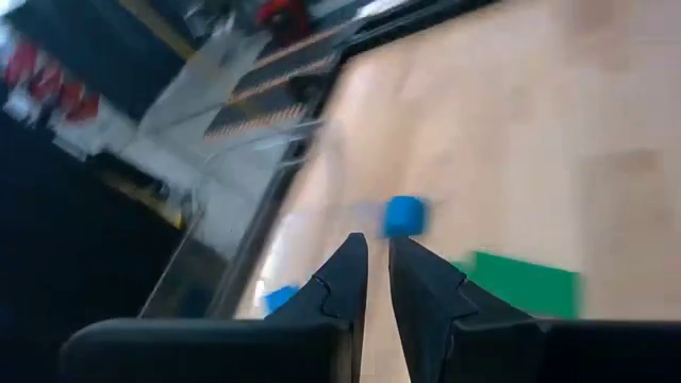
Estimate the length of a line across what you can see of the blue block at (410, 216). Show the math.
Real size ≈ 3.4 cm
Opposite edges: (384, 216), (425, 216)
Size in the image = 425 - 384 = 41 px
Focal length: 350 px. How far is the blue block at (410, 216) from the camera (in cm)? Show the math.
Distance from the camera = focal length * real size / size in the image = 350 * 3.4 / 41 = 29.0 cm
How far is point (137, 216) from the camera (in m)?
1.338
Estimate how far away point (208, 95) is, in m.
3.442
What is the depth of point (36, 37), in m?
2.489
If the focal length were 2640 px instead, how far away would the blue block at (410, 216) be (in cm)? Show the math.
Distance from the camera = focal length * real size / size in the image = 2640 * 3.4 / 41 = 218.9 cm
